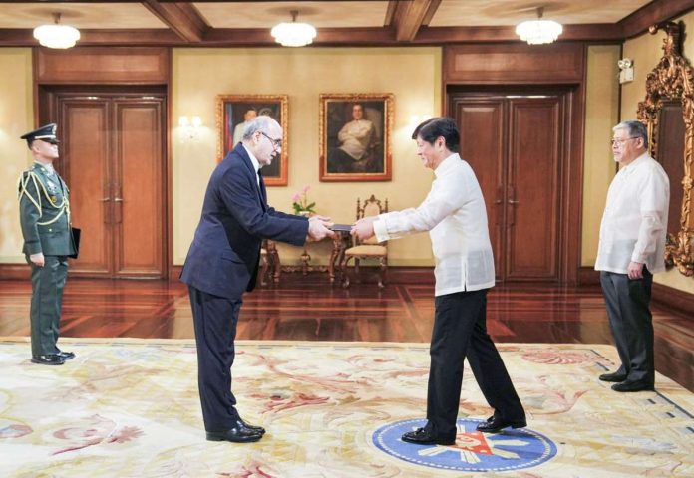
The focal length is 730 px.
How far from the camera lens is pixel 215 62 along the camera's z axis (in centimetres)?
944

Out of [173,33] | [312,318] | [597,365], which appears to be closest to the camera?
[597,365]

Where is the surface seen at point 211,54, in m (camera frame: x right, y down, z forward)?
(-1.74, -2.38, 9.43)

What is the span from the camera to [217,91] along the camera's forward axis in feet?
31.0

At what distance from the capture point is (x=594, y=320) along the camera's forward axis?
6.72 metres

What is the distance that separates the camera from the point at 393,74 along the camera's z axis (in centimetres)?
936

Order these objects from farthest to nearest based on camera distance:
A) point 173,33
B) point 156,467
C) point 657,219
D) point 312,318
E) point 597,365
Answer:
1. point 173,33
2. point 312,318
3. point 597,365
4. point 657,219
5. point 156,467

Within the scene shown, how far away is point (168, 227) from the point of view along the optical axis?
9.66 metres

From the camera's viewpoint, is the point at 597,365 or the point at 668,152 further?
the point at 668,152

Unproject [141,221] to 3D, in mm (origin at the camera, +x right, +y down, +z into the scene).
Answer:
(-2748, -233, 9797)

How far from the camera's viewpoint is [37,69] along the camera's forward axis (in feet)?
31.1

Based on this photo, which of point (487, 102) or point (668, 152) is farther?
point (487, 102)

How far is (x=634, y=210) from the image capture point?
420cm

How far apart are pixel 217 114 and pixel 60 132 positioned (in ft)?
7.17

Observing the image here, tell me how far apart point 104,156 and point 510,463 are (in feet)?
26.3

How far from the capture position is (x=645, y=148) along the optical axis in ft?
14.1

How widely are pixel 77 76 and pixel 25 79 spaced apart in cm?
69

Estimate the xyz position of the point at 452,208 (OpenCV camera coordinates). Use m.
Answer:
(0.45, -0.13, 3.13)

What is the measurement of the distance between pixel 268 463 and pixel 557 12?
22.7ft

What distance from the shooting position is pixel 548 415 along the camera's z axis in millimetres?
3795

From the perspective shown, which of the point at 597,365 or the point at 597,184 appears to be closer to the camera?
the point at 597,365

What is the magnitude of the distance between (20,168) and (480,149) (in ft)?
19.7

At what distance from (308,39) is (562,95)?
350cm
